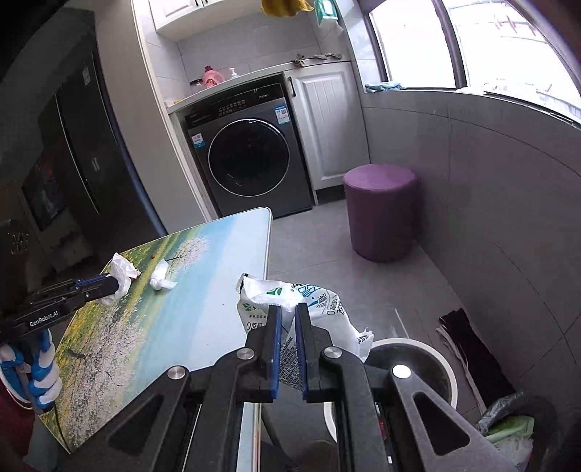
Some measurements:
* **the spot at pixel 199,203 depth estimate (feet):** 4.3
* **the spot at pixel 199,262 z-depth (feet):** 1.3
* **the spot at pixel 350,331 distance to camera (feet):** 0.4
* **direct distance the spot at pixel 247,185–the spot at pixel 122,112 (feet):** 3.2
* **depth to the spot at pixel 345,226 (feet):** 4.0
